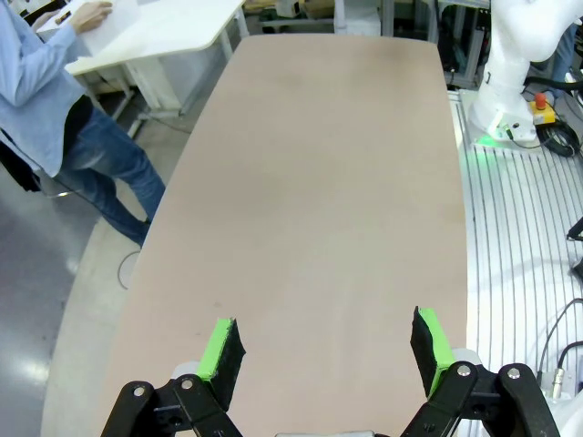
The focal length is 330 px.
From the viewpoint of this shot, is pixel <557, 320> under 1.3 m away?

Yep.

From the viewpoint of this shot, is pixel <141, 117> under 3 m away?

Yep.

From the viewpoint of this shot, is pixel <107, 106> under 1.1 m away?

Nope.

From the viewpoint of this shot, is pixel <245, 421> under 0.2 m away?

Nope.

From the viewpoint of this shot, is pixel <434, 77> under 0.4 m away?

Nope.

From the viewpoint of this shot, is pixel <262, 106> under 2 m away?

Yep.

